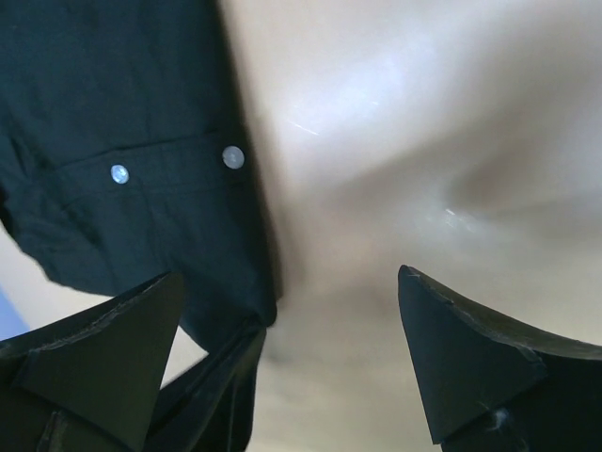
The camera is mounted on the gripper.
### What distance separates the surface at x=573, y=270 from the camera? Reply in plain English.
Around 15.4 centimeters.

### Please tell me the depth of the surface at x=466, y=354 as seen from the camera. Reply in plain English.
Estimated at 8.7 centimeters.

### is the surface at x=419, y=357 more distant from the lens than the surface at x=261, y=224
Nope

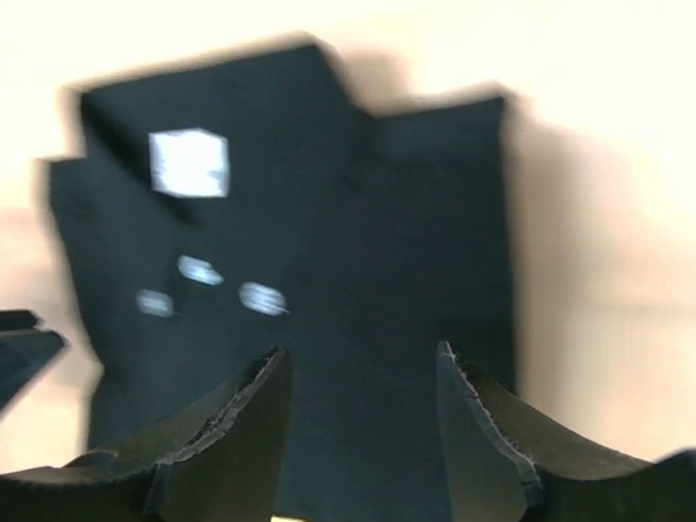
### What distance separates the surface at x=250, y=208 from the camera? Reply in plain English.
Around 22.4 centimeters.

### Please tell me the depth of the surface at x=226, y=495 as seen from the camera. Reply in plain English.
Estimated at 8.6 centimeters.

### is the surface at x=37, y=99 more distant from the lens than the surface at x=205, y=389
Yep

